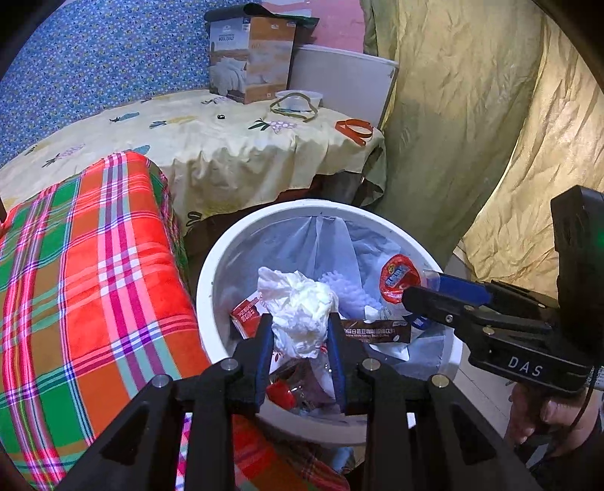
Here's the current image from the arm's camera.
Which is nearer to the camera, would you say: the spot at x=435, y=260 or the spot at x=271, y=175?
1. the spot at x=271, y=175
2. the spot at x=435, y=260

1

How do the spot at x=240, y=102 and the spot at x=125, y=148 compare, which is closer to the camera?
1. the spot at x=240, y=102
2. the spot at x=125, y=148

2

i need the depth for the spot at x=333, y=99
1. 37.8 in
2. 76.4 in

1

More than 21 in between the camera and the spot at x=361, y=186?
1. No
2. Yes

2

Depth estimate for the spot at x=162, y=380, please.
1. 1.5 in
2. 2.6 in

2

